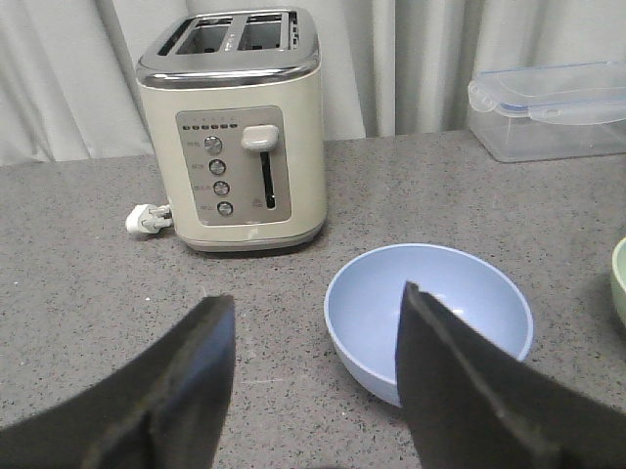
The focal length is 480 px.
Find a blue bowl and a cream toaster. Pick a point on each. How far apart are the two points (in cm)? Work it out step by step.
Blue bowl: pixel (364, 295), depth ≈ 37.0 cm
Cream toaster: pixel (229, 80), depth ≈ 36.0 cm
Gap across the image ≈ 19.3 cm
Depth gap = 37.0 − 36.0 = 1.0 cm
Distance = √(gap across the image² + depth gap²) = √(19.3² + 1.0²) = 19.3 cm
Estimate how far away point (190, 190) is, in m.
0.41
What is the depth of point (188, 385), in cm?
8.3
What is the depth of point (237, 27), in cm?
46.6
